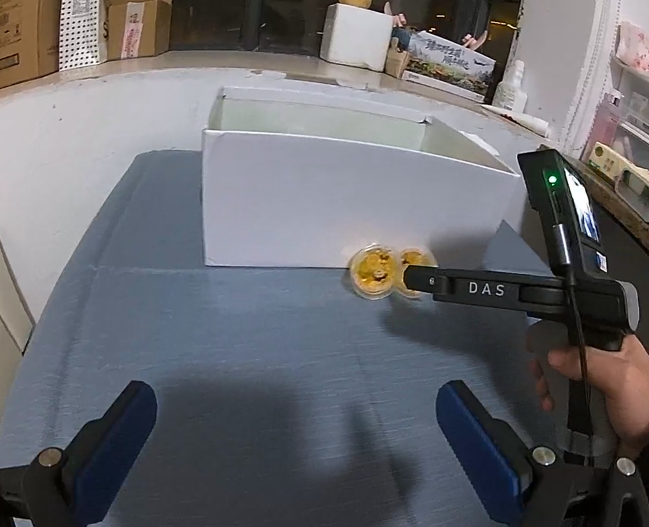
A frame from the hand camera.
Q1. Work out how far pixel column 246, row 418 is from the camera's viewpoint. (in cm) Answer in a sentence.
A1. Pixel column 246, row 418 has a depth from the camera of 18.2 cm.

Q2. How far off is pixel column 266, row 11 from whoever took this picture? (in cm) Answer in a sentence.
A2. In camera coordinates, pixel column 266, row 11 has a depth of 83.4 cm.

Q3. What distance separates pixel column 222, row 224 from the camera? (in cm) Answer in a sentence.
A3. The camera is separated from pixel column 222, row 224 by 25.8 cm.

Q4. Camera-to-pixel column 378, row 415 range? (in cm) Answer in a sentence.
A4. Pixel column 378, row 415 appears at a camera distance of 20.1 cm.

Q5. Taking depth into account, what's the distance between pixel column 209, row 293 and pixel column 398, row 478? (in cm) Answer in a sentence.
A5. Measured point to point, pixel column 209, row 293 and pixel column 398, row 478 are 19.2 cm apart.

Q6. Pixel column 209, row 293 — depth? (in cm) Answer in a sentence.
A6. From the lens, pixel column 209, row 293 is about 25.7 cm away.

